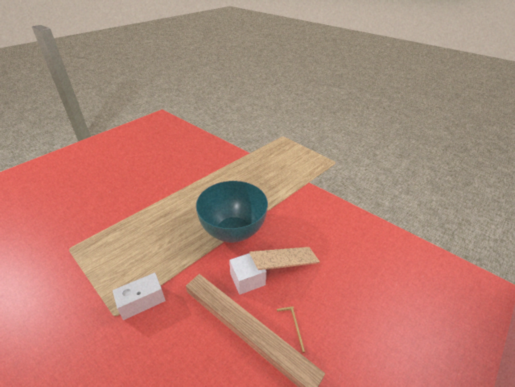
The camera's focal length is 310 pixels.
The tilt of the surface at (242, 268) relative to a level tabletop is 0 degrees.
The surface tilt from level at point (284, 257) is 20 degrees.
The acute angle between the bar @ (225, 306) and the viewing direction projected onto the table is 52 degrees.
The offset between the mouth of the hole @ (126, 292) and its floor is 3 mm.
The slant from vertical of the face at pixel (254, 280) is 1 degree.
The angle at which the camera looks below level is 40 degrees.
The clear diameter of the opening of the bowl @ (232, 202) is 146 mm.
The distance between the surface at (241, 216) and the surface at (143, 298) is 276 mm.
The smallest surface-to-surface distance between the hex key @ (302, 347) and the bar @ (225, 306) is 11 mm.
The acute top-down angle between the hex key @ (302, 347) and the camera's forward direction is 10 degrees.
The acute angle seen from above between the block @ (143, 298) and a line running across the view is 30 degrees.
